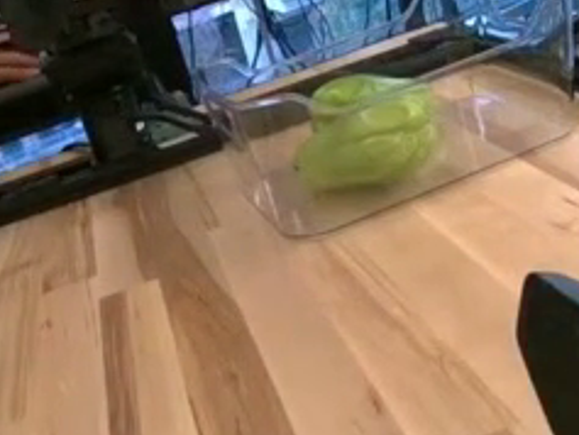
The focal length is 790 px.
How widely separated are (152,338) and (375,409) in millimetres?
163

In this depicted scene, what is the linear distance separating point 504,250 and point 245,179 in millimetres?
219

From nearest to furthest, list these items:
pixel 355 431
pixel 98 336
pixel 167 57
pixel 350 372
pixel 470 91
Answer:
pixel 355 431, pixel 350 372, pixel 98 336, pixel 470 91, pixel 167 57

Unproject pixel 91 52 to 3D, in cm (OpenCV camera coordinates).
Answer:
(-18.0, -14.9, 69.5)

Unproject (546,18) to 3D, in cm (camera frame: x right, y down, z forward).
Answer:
(17.3, -13.7, 56.1)

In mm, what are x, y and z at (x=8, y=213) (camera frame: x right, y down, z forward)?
(-272, -3, 739)

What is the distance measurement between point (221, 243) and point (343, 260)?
4.28 inches

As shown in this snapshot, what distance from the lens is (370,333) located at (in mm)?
435

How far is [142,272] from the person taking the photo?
569 mm

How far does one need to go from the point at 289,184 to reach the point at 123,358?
0.175 metres

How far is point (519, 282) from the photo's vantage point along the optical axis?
44.7cm

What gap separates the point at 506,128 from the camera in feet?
1.894

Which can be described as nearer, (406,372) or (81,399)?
(406,372)

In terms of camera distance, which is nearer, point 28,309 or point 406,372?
point 406,372

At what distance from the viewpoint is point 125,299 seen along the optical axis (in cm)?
54.0

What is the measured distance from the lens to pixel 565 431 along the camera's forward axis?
0.341 feet

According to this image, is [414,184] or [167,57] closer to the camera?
[414,184]

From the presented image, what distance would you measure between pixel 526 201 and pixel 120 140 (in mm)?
391

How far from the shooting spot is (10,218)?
74.1cm

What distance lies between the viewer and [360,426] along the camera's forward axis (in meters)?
0.371

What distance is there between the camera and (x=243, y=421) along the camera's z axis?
39.4 centimetres

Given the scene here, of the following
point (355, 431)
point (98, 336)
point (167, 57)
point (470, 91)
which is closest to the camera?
point (355, 431)

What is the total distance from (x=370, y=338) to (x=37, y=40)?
0.298 meters
